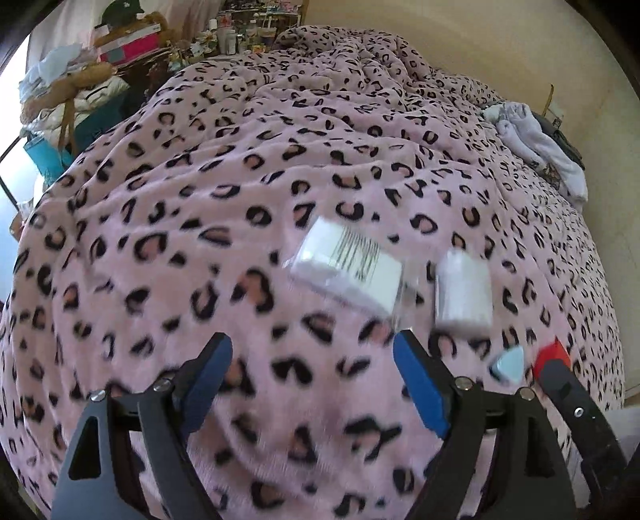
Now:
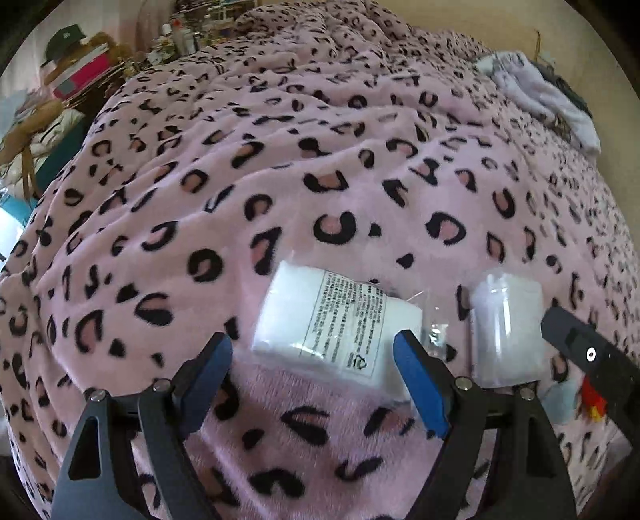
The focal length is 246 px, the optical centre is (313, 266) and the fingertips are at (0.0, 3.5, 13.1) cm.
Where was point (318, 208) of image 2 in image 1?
[340, 197]
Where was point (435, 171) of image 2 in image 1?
[423, 188]
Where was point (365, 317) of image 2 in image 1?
[367, 255]
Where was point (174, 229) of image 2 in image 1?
[236, 189]
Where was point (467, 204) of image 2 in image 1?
[442, 212]
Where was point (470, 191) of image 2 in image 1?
[445, 204]
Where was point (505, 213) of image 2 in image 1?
[471, 223]
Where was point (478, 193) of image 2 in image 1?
[451, 207]
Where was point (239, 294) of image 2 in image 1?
[282, 237]
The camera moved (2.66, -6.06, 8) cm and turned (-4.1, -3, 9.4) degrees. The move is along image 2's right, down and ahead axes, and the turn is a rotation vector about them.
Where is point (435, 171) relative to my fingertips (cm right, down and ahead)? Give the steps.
Same point in image 1: (423, 188)
Lens distortion: too large to triangulate
Estimated depth: about 20.4 cm
Right of the camera: about 11.9 cm
Down from the camera: about -9.2 cm
From the fingertips = (right, down, depth) - fingertips = (11.9, -9.2, 20.4) - (0.0, 3.5, 13.1) = (11.9, -12.7, 7.3) cm
Would the fingertips close on that exact spot? no
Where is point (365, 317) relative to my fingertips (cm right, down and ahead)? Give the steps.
Same point in image 1: (367, 255)
Lens distortion: small
With the camera's turn undone = (367, 255) rotated by (4.1, 3, -9.4) degrees = (377, 227)
Parallax in y = 227 - 317 = -90 px
Pixels from centre = 227 - 266 = -39 px
Depth = (focal length * move down - pixels from centre * move ahead) / parallax = (246 * (-6.06) - (-39) * 8) / (-90) = (-1490.76 - (-312)) / (-90) = -1178.76 / (-90) = 13.1 cm
Right of the camera: about 2.9 cm
Down from the camera: about 2.8 cm
From the fingertips = (right, down, depth) - fingertips = (2.9, 2.8, 13.1) - (0.0, 3.5, 13.1) = (2.9, -0.7, 0.0) cm
Would the fingertips close on that exact spot? maybe
